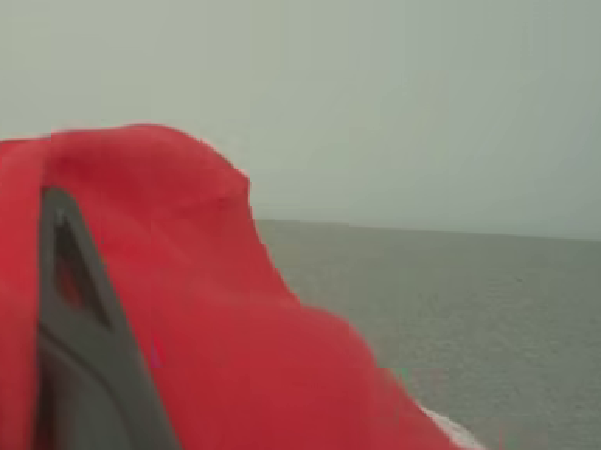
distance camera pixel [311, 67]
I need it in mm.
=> 572mm
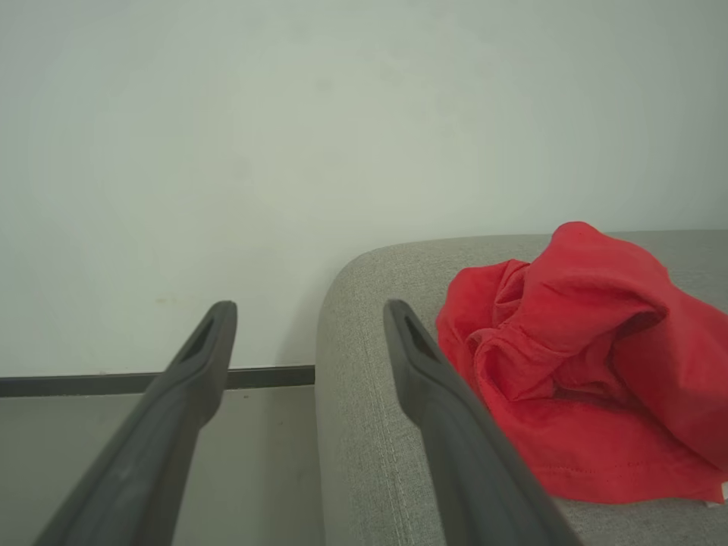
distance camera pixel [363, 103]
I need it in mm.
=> 440mm
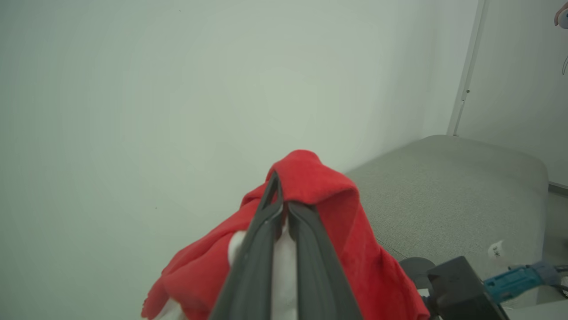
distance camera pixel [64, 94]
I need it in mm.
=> 306mm
